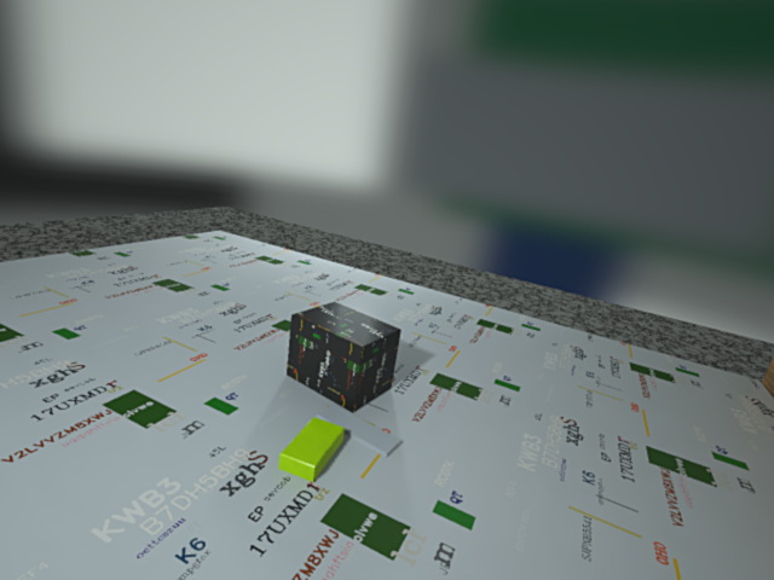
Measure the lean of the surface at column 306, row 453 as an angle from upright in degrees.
about 90°
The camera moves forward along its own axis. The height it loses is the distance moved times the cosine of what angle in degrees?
about 72°
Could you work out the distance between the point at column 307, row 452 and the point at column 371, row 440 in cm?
about 7 centimetres
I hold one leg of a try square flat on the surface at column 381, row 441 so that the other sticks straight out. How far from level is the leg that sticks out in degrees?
about 89°
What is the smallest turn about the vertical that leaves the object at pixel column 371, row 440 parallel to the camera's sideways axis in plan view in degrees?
about 33°
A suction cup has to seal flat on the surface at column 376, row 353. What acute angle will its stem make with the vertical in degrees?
about 90°
